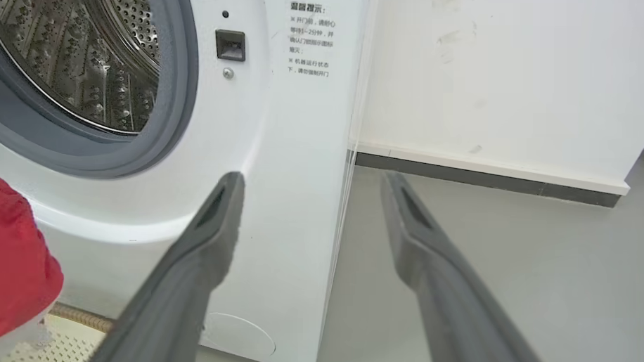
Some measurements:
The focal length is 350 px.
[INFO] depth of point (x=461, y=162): 90.2 centimeters
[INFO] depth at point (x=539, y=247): 78.5 centimeters
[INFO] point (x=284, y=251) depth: 35.5 centimeters
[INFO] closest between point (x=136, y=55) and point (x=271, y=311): point (x=271, y=311)
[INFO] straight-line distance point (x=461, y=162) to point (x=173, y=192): 74.7 centimeters
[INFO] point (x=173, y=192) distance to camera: 36.5 centimeters
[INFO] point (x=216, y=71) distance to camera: 27.2 centimeters
